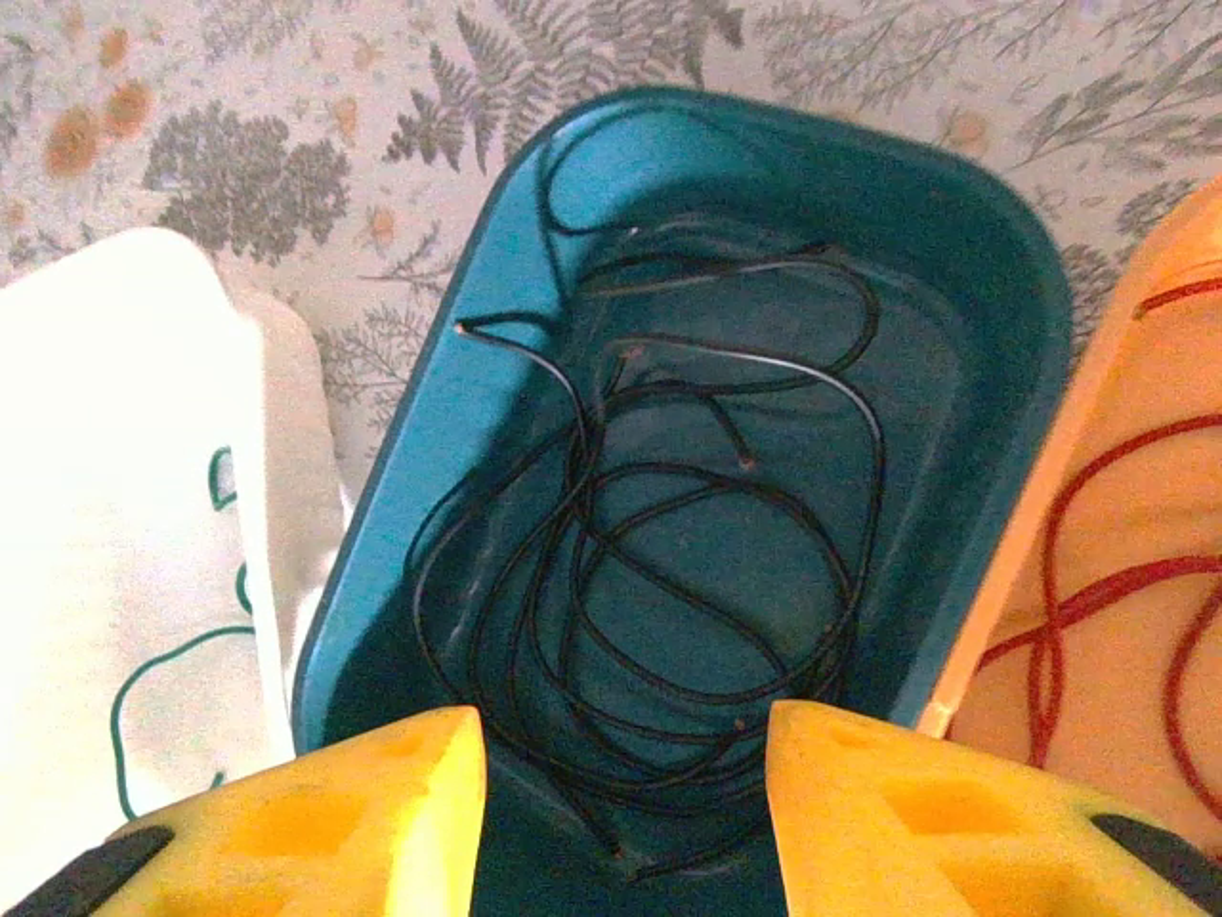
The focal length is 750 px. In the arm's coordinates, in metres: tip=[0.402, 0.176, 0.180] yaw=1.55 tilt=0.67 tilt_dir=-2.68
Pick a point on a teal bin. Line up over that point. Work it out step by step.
Teal bin: at (382, 574)
Going straight down, the gripper lands at: (791, 633)
Offset right in the picture ≈ -0.123 m
Offset up in the picture ≈ 0.020 m
Picture right, in the arm's axes = (cos(yaw), sin(yaw)) = (cos(1.55), sin(1.55)) = (0.021, 1.000)
Picture up, in the arm's axes = (-sin(yaw), cos(yaw)) = (-1.000, 0.021)
Move = offset right × picture right + offset up × picture up = -0.123 × (0.021, 1.000) + 0.020 × (-1.000, 0.021) = (-0.023, -0.123) m
Goal = tip + move = (0.402, 0.176) + (-0.023, -0.123) = (0.379, 0.053) m
Distance to move = √((-0.023)² + (-0.123)²) = 0.125 m
Lined up before moving (within 0.02 m)? 0.125 ≥ 0.02, so no
